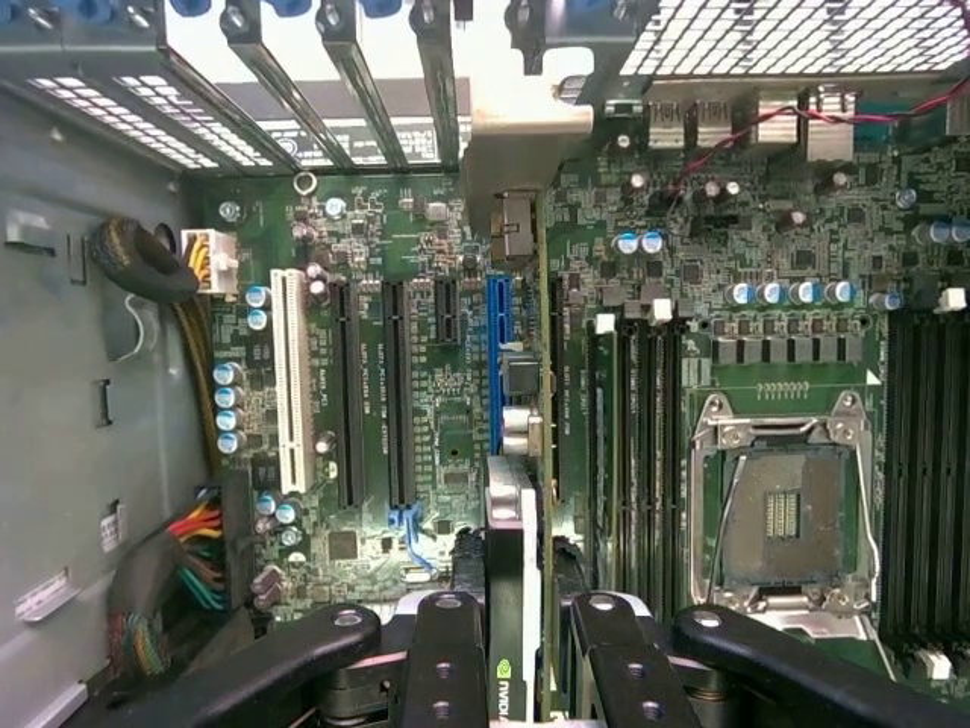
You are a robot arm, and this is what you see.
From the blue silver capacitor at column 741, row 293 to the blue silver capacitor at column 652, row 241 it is 4cm.
